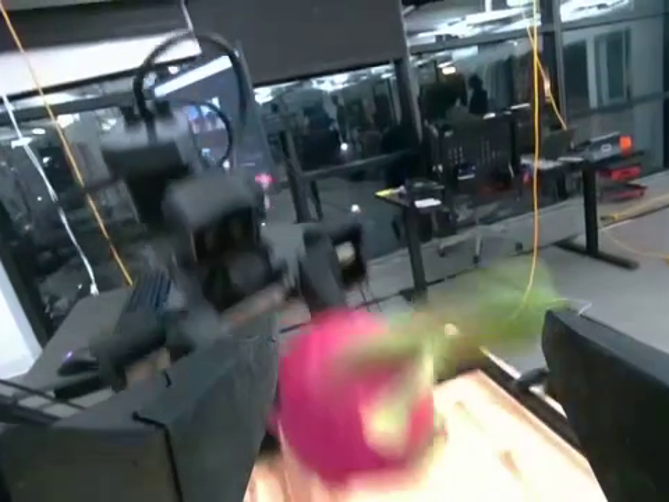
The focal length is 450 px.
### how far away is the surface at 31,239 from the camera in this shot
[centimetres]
about 344.5 cm

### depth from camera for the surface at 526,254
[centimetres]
about 346.4 cm

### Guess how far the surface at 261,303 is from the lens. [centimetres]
about 28.6 cm

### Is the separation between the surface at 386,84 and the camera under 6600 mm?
yes

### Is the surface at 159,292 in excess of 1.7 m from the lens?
no

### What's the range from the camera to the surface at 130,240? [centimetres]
about 354.2 cm

